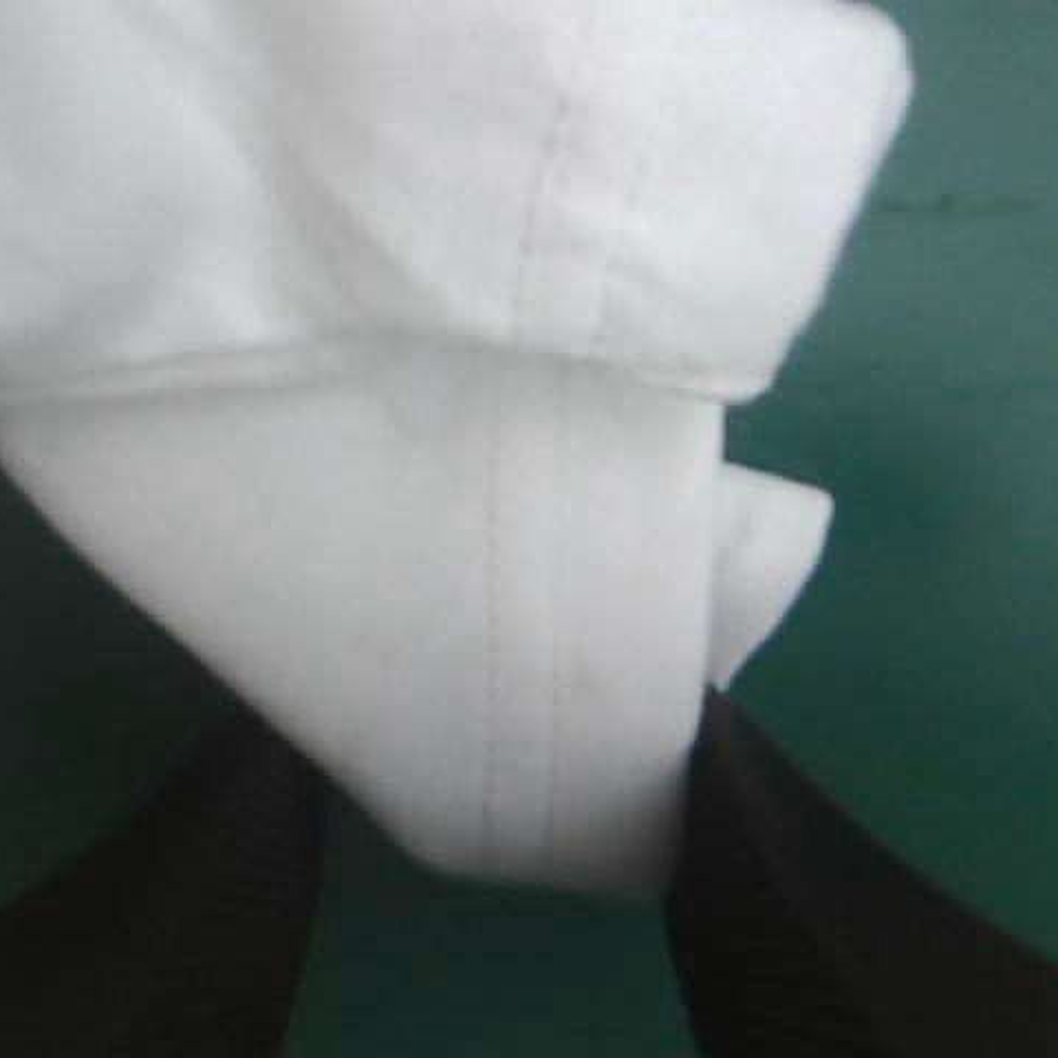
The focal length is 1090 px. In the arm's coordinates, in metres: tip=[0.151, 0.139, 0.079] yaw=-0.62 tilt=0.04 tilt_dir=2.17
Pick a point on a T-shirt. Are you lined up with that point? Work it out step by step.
T-shirt: at (483, 620)
Where the gripper would land: (492, 764)
Offset right in the picture ≈ 0.000 m
Offset up in the picture ≈ 0.026 m
Picture right, in the arm's axes = (cos(yaw), sin(yaw)) = (cos(-0.62), sin(-0.62)) = (0.814, -0.581)
Picture up, in the arm's axes = (-sin(yaw), cos(yaw)) = (0.581, 0.814)
Move = offset right · picture right + offset up · picture up = 0.000 · (0.814, -0.581) + 0.026 · (0.581, 0.814) = (0.015, 0.021) m
Target = tip + move = (0.151, 0.139) + (0.015, 0.021) = (0.166, 0.160) m
Length of the move = √(0.015² + 0.021²) = 0.026 m
Lined up (within 0.02 m)? 0.026 ≥ 0.02, so no
